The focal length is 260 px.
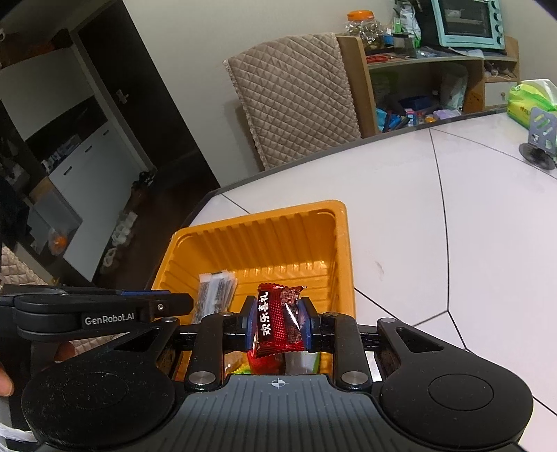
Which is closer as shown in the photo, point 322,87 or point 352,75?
point 352,75

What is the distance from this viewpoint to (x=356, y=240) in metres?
0.311

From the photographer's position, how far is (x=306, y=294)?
0.283 m

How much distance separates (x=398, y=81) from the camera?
1.039 m

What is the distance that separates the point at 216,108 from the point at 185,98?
0.160 m

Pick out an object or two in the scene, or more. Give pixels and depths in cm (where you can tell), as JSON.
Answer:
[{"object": "red candy packet", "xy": [278, 319]}, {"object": "quilted chair", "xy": [296, 101], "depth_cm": 90.7}, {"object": "toaster oven", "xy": [467, 23]}]

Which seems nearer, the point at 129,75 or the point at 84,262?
the point at 84,262

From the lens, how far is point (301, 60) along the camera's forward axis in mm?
803

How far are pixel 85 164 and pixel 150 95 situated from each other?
1024mm

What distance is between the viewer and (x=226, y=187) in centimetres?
49.4

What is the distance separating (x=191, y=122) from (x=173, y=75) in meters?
0.265

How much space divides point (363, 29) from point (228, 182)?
1059 mm

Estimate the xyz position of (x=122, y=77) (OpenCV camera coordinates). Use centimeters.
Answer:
(-167.4, -175.3, 199.4)

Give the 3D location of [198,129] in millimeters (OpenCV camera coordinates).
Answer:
(-400, -561, 1181)

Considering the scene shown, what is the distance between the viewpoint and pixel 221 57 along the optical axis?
924 mm

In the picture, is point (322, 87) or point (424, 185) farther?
point (322, 87)

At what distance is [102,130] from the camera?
6.709ft

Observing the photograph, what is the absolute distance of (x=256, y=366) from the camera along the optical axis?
203 millimetres
